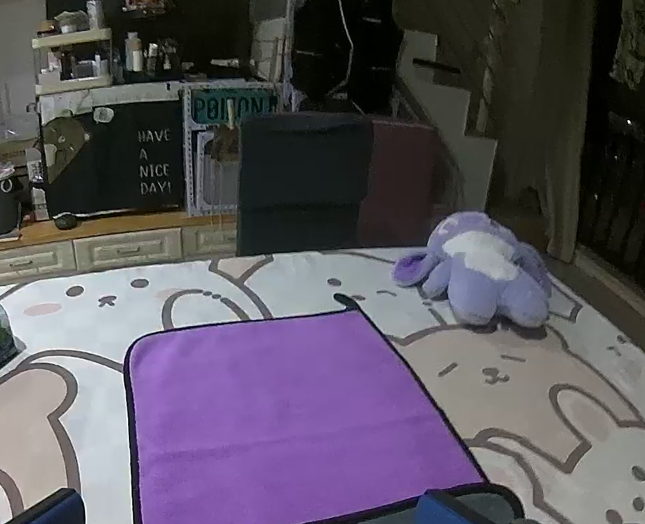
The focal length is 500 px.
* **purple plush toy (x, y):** <482, 275>
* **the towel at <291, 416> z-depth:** 45.1 centimetres
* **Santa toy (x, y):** Not in the image
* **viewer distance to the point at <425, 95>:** 234.5 centimetres
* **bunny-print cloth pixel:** <554, 410>
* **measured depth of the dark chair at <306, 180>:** 140.9 centimetres
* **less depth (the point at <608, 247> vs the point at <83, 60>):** The point at <83, 60>
